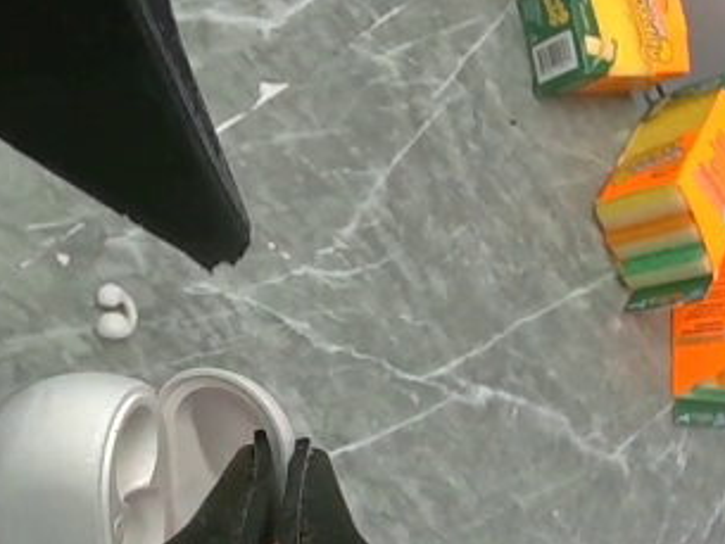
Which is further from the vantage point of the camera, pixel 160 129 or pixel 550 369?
pixel 550 369

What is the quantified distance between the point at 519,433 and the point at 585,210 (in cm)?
17.7

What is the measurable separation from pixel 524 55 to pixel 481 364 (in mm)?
225

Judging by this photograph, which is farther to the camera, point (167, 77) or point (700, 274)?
point (700, 274)

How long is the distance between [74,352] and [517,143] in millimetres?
347

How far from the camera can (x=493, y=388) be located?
0.617m

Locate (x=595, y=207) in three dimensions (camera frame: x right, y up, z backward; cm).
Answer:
(16.9, 4.6, -69.9)

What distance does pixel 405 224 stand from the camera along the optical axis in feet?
1.948

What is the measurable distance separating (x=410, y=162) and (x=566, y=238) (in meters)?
0.144

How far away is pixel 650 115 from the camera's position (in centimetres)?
74.3

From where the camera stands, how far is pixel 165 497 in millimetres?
141

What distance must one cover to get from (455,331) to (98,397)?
48.6 centimetres

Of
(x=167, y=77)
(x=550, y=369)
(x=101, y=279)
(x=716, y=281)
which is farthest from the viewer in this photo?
(x=716, y=281)

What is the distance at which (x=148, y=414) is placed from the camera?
0.135 metres

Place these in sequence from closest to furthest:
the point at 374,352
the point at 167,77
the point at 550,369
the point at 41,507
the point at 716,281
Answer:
the point at 41,507, the point at 167,77, the point at 374,352, the point at 550,369, the point at 716,281

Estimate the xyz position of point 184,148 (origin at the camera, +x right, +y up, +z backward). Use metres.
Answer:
(-0.031, 0.021, -0.162)

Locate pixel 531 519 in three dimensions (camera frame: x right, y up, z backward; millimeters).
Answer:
(112, -165, -619)

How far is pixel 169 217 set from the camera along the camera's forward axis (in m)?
0.174

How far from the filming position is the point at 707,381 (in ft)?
2.295

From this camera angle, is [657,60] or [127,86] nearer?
[127,86]

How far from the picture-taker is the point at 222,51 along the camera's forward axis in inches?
21.14

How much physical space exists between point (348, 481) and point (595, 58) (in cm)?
32.9

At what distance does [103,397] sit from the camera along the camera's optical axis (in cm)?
12.9
